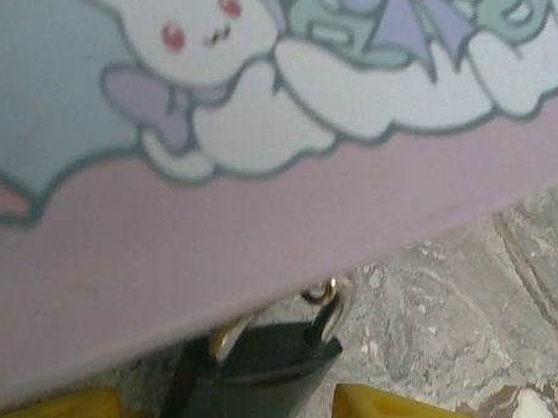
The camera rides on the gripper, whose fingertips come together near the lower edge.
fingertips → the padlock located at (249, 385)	1.0 cm
